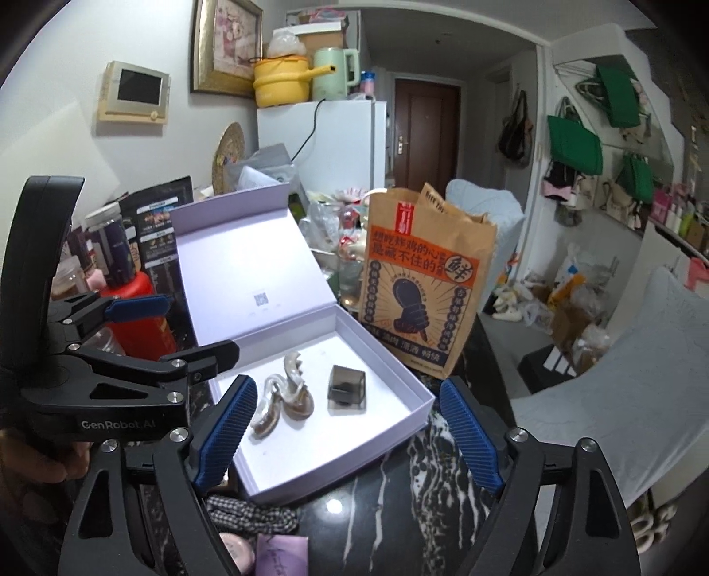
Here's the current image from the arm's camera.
The z-distance from the camera to the surface at (460,397) is 0.101 metres.
The distance from the camera to the surface at (457,121) is 2.882 metres.
Measured from the camera, the surface at (274,486) is 0.195 metres away.
Weighing the surface at (151,256) against the surface at (457,483) for camera distance, the nearer is the surface at (457,483).
A string stretched from the surface at (151,256) to the surface at (370,175) would measure 0.826 metres.
